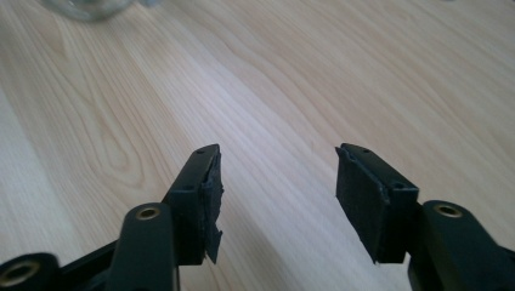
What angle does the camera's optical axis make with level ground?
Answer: 59 degrees
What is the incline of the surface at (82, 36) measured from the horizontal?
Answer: 0 degrees
